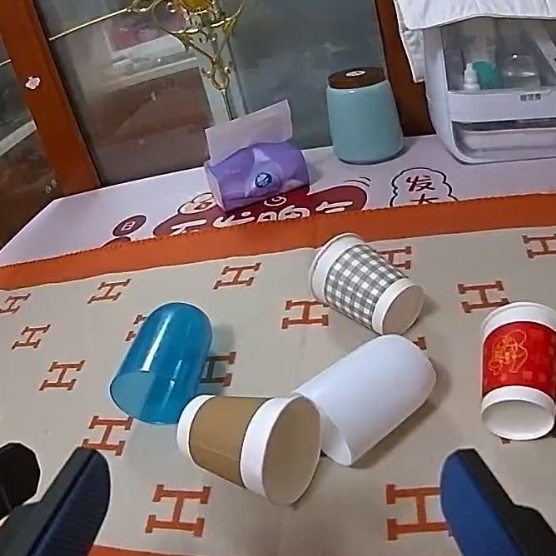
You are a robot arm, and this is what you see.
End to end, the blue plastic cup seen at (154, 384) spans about 11 centimetres.
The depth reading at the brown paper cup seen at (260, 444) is 31 centimetres.
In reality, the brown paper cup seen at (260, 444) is 6 centimetres wide.
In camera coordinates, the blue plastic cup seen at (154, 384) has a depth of 40 centimetres.
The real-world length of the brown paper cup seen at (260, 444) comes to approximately 10 centimetres.
